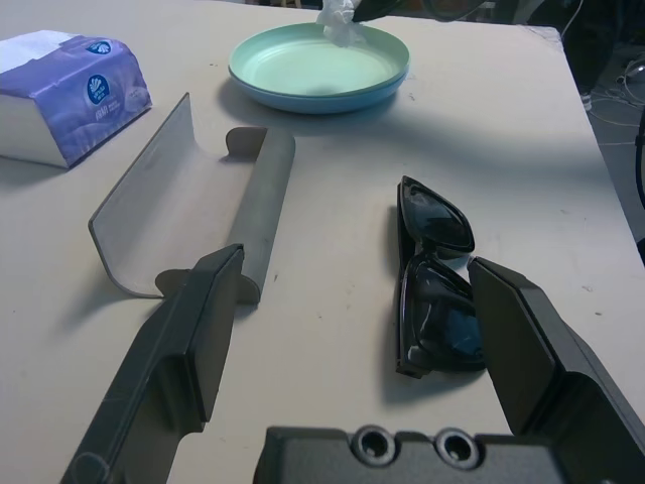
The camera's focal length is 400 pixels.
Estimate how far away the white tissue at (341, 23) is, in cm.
36.9
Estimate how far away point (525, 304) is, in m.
0.095
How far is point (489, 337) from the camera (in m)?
0.111
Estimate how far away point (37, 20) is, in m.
0.614
